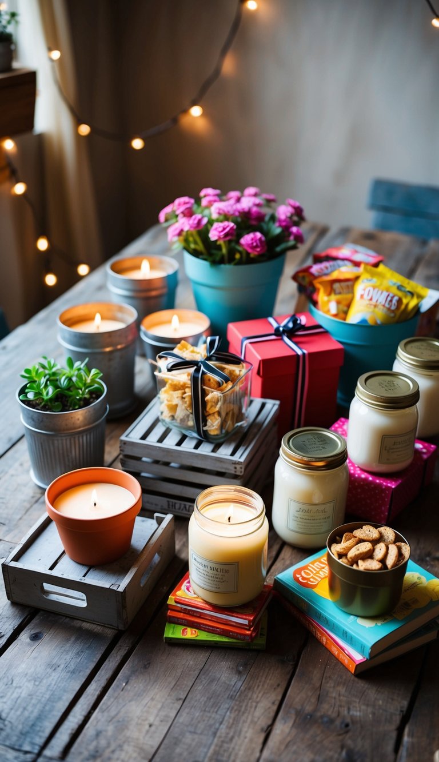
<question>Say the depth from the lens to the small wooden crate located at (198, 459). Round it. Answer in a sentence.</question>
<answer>I'd say 4 feet.</answer>
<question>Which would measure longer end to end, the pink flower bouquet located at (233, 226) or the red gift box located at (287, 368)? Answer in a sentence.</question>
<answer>I'd go with the pink flower bouquet.</answer>
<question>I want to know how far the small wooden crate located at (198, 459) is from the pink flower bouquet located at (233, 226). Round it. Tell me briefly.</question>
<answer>1 foot or so.</answer>
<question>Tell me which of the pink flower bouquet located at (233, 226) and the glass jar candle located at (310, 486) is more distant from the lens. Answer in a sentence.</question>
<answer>It's the pink flower bouquet.</answer>
